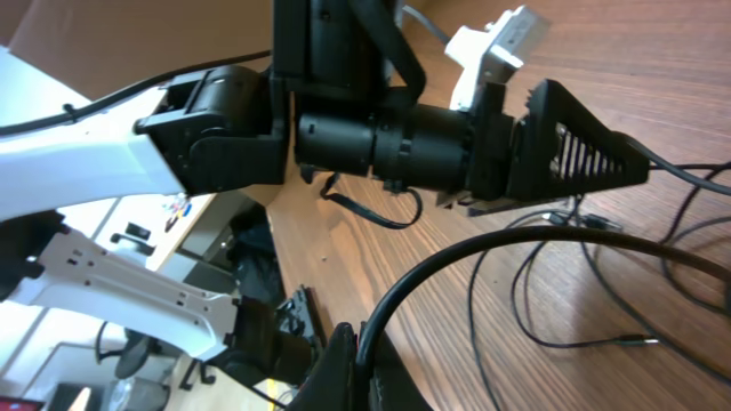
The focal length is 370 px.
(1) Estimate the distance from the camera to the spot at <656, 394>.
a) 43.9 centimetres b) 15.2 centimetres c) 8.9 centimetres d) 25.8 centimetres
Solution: d)
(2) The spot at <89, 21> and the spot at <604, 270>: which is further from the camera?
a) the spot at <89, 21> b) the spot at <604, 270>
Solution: a)
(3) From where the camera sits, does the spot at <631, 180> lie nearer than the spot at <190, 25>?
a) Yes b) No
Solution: a)
